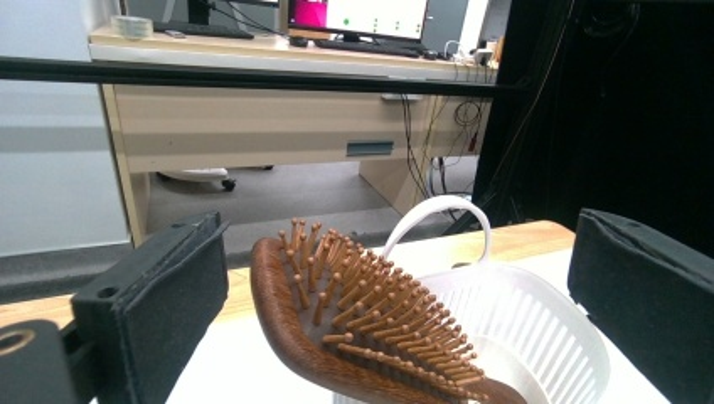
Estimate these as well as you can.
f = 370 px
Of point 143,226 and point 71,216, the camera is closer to point 71,216.
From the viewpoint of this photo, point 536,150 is 137.4cm away.
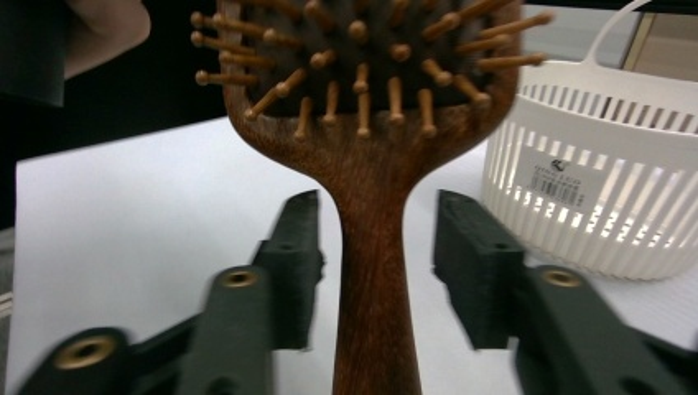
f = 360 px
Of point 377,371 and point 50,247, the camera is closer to point 377,371.
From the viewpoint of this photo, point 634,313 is 20.5cm away.
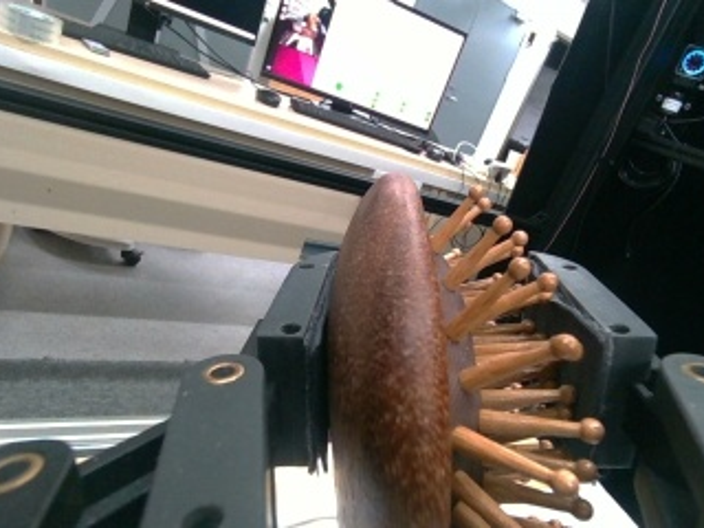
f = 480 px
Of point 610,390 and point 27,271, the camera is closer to point 610,390.
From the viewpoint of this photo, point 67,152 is 112.3cm away.
